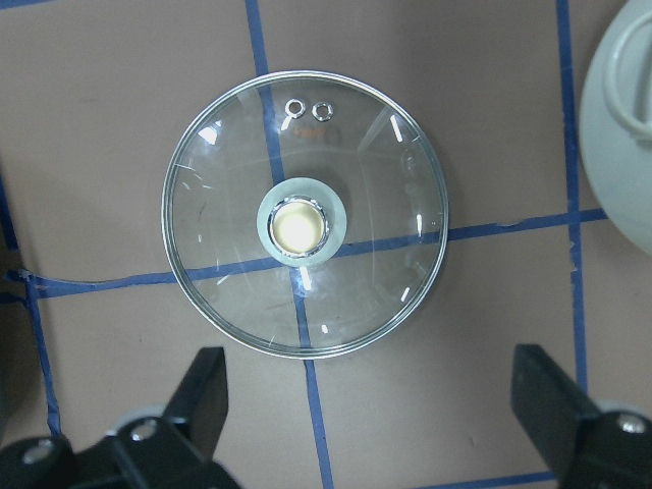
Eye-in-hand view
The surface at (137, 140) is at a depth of 39.2 cm.
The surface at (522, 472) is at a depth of 43.7 cm.
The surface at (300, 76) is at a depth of 38.1 cm.
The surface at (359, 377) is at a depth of 42.4 cm.
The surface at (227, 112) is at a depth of 38.7 cm.
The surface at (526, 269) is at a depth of 40.6 cm.
